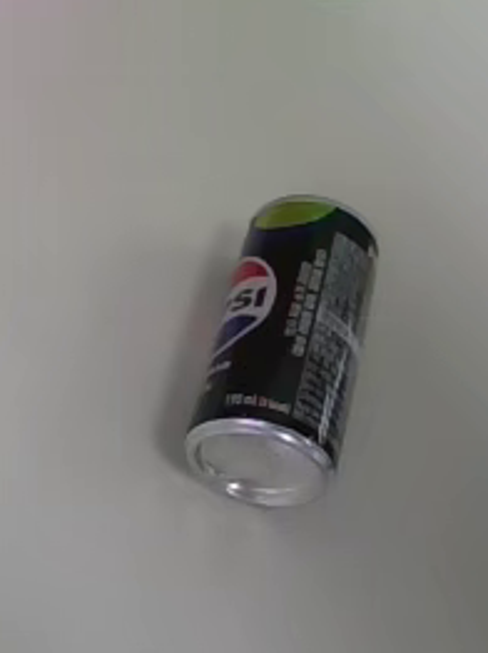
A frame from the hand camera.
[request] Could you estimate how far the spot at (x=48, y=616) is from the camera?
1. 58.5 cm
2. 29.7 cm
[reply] 2.
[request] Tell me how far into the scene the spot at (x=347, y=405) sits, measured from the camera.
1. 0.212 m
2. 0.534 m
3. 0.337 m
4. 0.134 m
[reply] 3.
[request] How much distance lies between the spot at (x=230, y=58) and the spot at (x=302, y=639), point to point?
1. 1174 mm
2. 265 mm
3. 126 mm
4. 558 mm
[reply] 2.
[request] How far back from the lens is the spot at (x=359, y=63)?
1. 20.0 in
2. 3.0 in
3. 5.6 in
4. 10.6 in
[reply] 1.
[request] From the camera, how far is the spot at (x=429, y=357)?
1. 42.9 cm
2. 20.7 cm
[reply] 1.
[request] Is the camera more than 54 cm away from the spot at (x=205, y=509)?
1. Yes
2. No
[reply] 2.
